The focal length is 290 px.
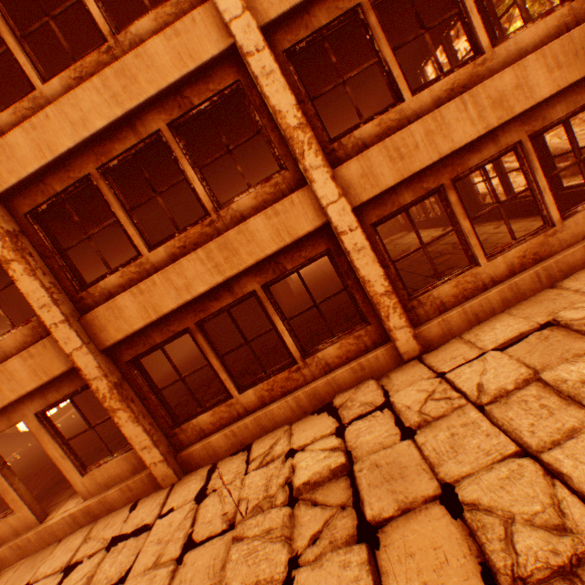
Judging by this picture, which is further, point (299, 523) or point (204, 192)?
point (204, 192)

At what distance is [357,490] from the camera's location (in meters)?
3.29

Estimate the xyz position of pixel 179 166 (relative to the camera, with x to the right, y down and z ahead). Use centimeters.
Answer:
(-188, -209, 487)

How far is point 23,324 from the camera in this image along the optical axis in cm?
530

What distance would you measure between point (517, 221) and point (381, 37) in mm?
5856

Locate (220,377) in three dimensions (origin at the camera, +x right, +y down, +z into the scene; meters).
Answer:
(-1.34, 1.60, 5.46)

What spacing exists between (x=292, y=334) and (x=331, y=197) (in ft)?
8.02

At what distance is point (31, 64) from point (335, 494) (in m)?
7.59

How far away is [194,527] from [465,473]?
366cm

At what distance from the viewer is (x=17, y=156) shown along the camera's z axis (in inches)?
184

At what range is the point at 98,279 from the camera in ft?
17.0

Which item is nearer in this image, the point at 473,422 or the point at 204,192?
the point at 473,422

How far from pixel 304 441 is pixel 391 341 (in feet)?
7.41

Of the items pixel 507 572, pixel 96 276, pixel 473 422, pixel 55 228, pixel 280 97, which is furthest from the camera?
pixel 96 276

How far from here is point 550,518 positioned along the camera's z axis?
213cm

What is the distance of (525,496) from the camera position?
2340 millimetres

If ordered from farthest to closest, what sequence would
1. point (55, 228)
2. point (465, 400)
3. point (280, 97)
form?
1. point (55, 228)
2. point (280, 97)
3. point (465, 400)

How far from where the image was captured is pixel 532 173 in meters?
4.85

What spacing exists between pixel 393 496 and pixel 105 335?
500 centimetres

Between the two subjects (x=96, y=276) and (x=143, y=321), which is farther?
(x=96, y=276)

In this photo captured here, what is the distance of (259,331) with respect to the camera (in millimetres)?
10750

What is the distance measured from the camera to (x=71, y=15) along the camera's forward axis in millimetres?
6039

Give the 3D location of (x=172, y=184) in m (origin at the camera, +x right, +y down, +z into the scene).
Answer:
(-2.03, -1.83, 4.94)
